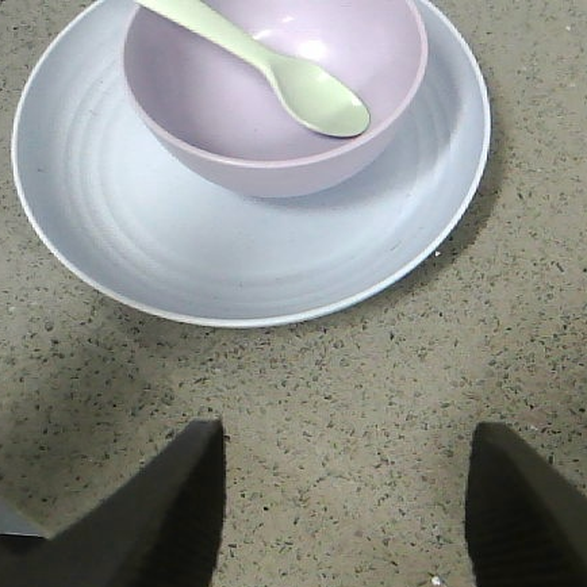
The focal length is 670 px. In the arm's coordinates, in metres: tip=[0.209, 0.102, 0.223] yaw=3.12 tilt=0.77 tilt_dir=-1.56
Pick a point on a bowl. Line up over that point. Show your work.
Bowl: at (206, 104)
Going straight down, the gripper lands at: (350, 534)
Offset right in the picture: about -0.073 m
Offset up in the picture: about 0.197 m
Picture right, in the arm's axes = (cos(yaw), sin(yaw)) = (cos(3.12), sin(3.12)) = (-1.000, 0.022)
Picture up, in the arm's axes = (-sin(yaw), cos(yaw)) = (-0.022, -1.000)
Move = offset right * picture right + offset up * picture up = -0.073 * (-1.000, 0.022) + 0.197 * (-0.022, -1.000) = (0.069, -0.199) m
Goal = tip + move = (0.209, 0.102) + (0.069, -0.199) = (0.278, -0.097) m
Distance to move = sqrt(0.069^2 + (-0.199)^2) = 0.211 m
Already lined up (within 0.02 m)? 0.211 >= 0.02, so no
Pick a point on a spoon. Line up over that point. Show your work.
Spoon: at (314, 95)
Going straight down, the gripper lands at: (350, 534)
Offset right in the picture: about -0.020 m
Offset up in the picture: about 0.208 m
Picture right, in the arm's axes = (cos(yaw), sin(yaw)) = (cos(3.12), sin(3.12)) = (-1.000, 0.022)
Picture up, in the arm's axes = (-sin(yaw), cos(yaw)) = (-0.022, -1.000)
Move = offset right * picture right + offset up * picture up = -0.020 * (-1.000, 0.022) + 0.208 * (-0.022, -1.000) = (0.015, -0.208) m
Goal = tip + move = (0.209, 0.102) + (0.015, -0.208) = (0.224, -0.106) m
Distance to move = sqrt(0.015^2 + (-0.208)^2) = 0.209 m
Already lined up (within 0.02 m)? 0.209 >= 0.02, so no
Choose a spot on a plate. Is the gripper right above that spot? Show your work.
Plate: at (184, 249)
Going straight down, the gripper lands at: (350, 534)
Offset right in the picture: about -0.077 m
Offset up in the picture: about 0.119 m
Picture right, in the arm's axes = (cos(yaw), sin(yaw)) = (cos(3.12), sin(3.12)) = (-1.000, 0.022)
Picture up, in the arm's axes = (-sin(yaw), cos(yaw)) = (-0.022, -1.000)
Move = offset right * picture right + offset up * picture up = -0.077 * (-1.000, 0.022) + 0.119 * (-0.022, -1.000) = (0.074, -0.121) m
Goal = tip + move = (0.209, 0.102) + (0.074, -0.121) = (0.283, -0.019) m
Distance to move = sqrt(0.074^2 + (-0.121)^2) = 0.142 m
Lined up (within 0.02 m)? 0.142 >= 0.02, so no
